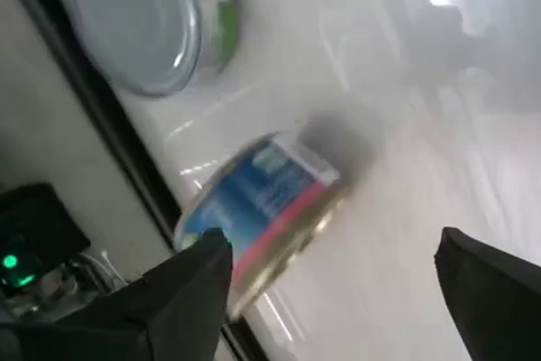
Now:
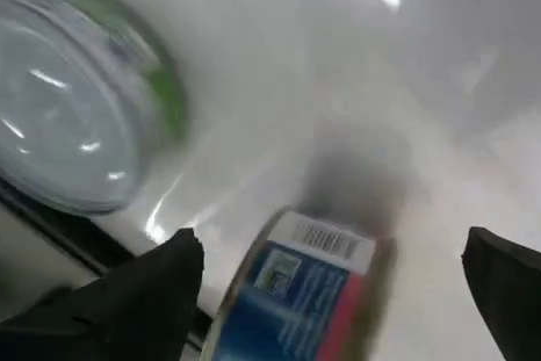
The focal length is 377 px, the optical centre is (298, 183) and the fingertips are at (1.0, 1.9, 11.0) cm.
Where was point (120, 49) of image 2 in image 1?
out of view
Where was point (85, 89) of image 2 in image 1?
out of view
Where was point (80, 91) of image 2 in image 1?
out of view
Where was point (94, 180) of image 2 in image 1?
[148, 68]
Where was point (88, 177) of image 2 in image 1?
[144, 65]
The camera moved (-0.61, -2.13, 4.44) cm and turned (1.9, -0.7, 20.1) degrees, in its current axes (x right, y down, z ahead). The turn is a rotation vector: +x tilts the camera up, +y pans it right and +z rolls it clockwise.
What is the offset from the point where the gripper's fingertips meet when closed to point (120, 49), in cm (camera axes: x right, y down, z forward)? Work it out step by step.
Match in image 1: out of view, so can't triangulate
Estimated depth ≈ 12.2 cm
Right of the camera = (x − centre x) × depth ÷ focal length = (120 − 298) × 12.2 ÷ 377 = -5.8 cm
Down from the camera = (y − centre y) × depth ÷ focal length = (49 − 183) × 12.2 ÷ 377 = -4.3 cm
Offset = (right, down, depth) − fingertips = (-5.8, -4.3, 12.2) − (1.0, 1.9, 11.0) = (-6.8, -6.2, 1.2) cm
Would closing now pinch that exact spot? no
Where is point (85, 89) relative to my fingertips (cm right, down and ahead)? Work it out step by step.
Match in image 1: out of view, so can't triangulate
Estimated depth ≈ 12.2 cm
Right of the camera = (x − centre x) × depth ÷ focal length = (85 − 298) × 12.2 ÷ 377 = -6.9 cm
Down from the camera = (y − centre y) × depth ÷ focal length = (89 − 183) × 12.2 ÷ 377 = -3.0 cm
Offset = (right, down, depth) − fingertips = (-6.9, -3.0, 12.2) − (1.0, 1.9, 11.0) = (-7.9, -4.9, 1.2) cm
Would closing now pinch that exact spot? no
